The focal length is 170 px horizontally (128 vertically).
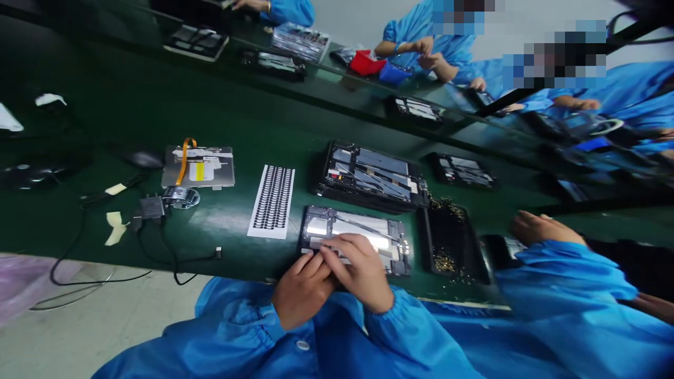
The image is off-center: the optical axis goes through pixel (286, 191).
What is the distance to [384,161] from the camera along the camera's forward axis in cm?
39.1

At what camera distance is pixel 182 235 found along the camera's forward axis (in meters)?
0.295

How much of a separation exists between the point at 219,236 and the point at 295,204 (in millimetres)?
172

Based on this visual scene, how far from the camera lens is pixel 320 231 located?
1.123 feet

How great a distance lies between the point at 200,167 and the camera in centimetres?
35.6

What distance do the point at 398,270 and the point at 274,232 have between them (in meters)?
0.280

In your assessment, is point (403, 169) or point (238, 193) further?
point (403, 169)

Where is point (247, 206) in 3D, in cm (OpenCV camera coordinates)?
(-8.1, 4.2, 34.4)

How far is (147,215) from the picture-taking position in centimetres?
27.8

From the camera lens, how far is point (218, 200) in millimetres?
340

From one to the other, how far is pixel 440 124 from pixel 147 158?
107.8 centimetres

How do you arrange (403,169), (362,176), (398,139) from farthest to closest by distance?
(398,139)
(403,169)
(362,176)

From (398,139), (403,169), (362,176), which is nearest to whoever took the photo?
(362,176)

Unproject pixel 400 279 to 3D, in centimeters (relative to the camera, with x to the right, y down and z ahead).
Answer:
(23.3, 24.2, 34.1)

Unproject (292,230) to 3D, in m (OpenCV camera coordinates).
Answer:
(0.012, 0.110, 0.343)

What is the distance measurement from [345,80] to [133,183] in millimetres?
1006

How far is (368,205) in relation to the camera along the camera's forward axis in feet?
1.275

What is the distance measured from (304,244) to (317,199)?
13.4 centimetres

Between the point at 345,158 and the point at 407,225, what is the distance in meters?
0.291

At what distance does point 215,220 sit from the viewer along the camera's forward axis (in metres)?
0.319

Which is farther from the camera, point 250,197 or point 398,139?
point 398,139

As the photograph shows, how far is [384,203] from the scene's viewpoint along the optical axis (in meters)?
0.369
